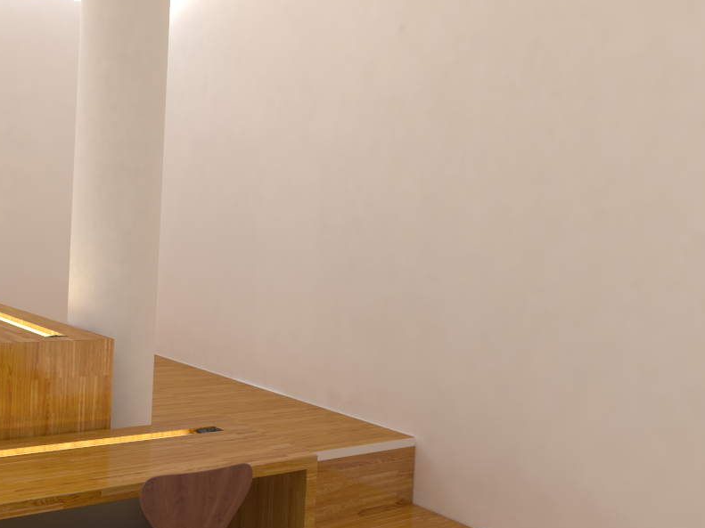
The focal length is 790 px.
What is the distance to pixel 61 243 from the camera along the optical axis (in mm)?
6820

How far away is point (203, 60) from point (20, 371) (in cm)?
408

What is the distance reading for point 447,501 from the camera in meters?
4.25

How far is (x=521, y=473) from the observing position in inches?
152

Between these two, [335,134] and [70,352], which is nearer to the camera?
[70,352]

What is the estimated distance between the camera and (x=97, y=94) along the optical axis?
3787 millimetres

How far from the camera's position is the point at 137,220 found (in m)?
3.85

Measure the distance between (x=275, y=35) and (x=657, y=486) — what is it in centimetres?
401

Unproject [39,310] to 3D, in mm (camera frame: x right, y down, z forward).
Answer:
(-2654, 393, 6731)

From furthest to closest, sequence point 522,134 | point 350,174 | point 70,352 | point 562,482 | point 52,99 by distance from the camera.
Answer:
point 52,99, point 350,174, point 522,134, point 562,482, point 70,352

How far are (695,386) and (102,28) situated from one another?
3.11 metres

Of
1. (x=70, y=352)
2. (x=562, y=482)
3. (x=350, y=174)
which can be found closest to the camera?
(x=70, y=352)

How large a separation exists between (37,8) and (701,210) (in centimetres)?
563

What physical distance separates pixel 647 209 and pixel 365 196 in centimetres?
192

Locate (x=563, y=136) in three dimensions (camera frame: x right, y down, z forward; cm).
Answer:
(100, -60, 372)

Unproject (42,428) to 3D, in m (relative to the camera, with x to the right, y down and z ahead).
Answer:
(-1.25, 0.66, 3.20)

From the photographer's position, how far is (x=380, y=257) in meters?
4.75

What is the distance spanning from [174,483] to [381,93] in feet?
9.82

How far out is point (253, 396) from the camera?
5.41 metres

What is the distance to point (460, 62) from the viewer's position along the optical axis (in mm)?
4270

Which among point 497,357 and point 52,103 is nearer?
point 497,357

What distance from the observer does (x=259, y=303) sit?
5.81 meters

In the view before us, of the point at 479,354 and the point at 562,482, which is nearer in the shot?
the point at 562,482
